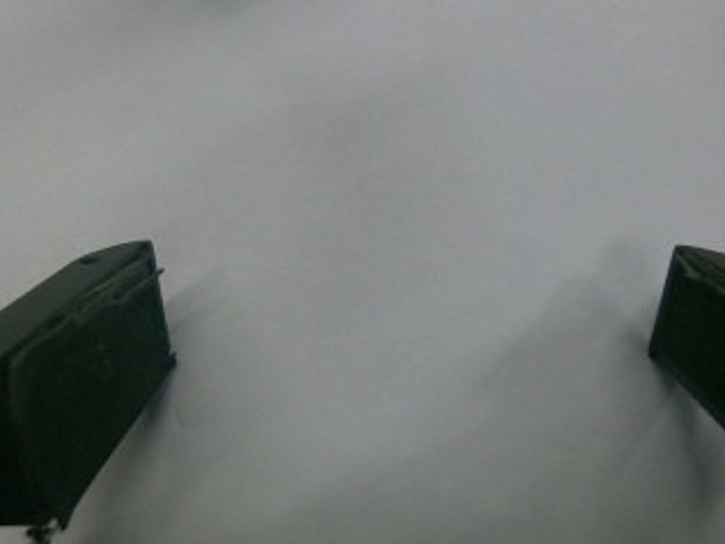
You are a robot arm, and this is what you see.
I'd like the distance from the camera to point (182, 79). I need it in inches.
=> About 4.9 in from the camera.
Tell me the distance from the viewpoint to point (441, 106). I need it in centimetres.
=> About 12.0 cm from the camera.
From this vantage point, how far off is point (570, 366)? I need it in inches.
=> Estimated at 3.8 in.
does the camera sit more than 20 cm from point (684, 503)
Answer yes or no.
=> No
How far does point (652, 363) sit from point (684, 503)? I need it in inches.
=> Roughly 0.9 in.
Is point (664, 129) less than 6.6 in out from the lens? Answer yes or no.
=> Yes
